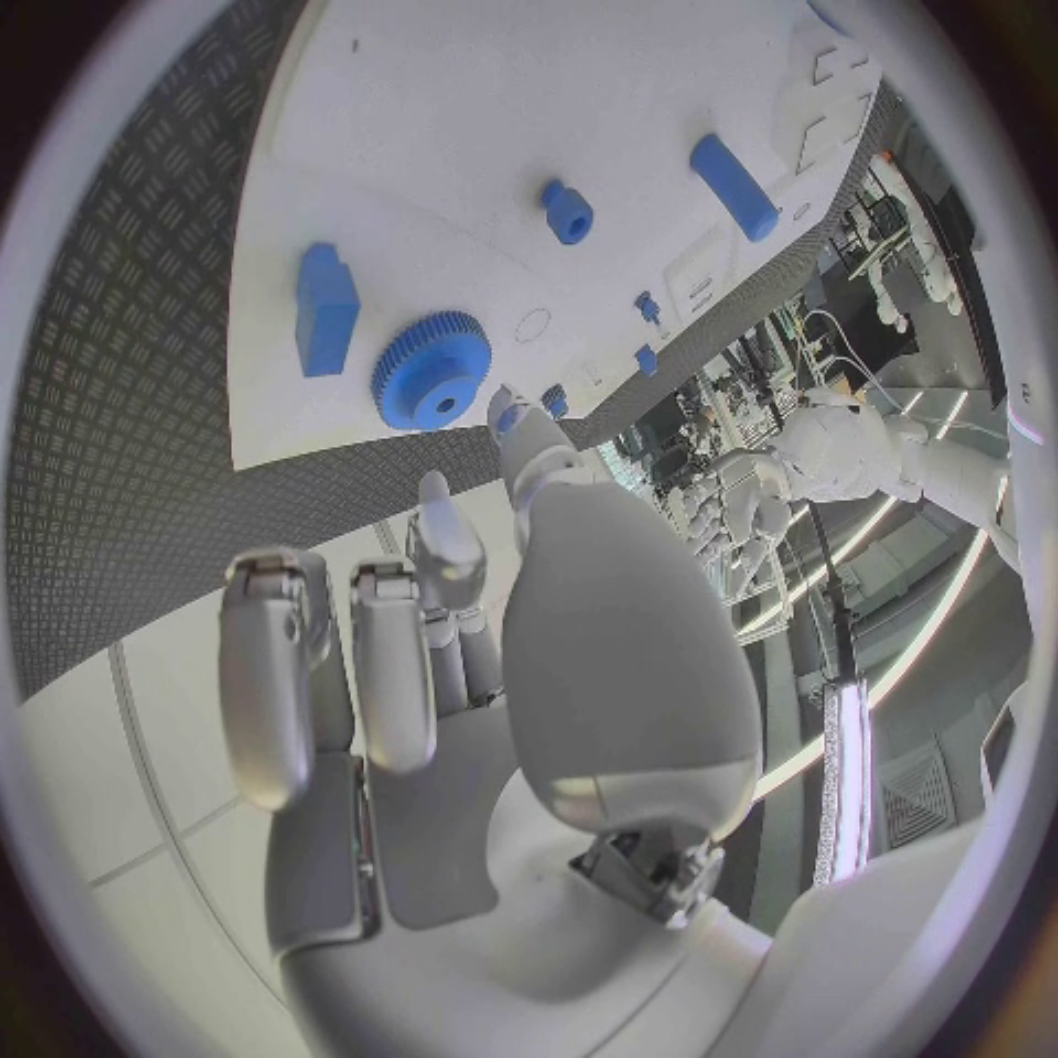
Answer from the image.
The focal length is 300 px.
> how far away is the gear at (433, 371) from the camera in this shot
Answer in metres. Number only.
0.116
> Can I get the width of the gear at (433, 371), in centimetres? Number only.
5.6
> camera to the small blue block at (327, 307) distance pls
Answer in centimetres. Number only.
5.5
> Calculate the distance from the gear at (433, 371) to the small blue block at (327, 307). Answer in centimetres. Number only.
6.3
